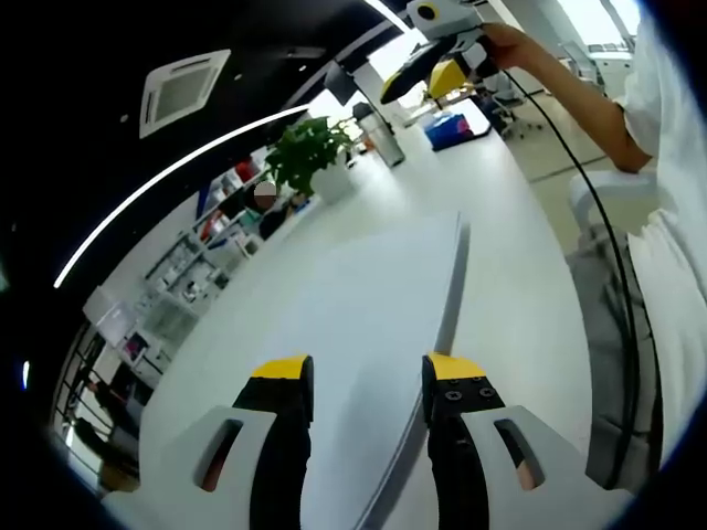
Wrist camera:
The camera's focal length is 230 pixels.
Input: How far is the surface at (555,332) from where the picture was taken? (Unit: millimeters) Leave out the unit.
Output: 99
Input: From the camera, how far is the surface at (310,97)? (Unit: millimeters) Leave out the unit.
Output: 4929
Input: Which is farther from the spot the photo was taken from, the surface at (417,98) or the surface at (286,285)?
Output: surface at (417,98)
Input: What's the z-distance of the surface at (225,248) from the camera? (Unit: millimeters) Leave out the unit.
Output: 2628
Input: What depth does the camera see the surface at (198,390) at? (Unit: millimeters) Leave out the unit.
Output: 323
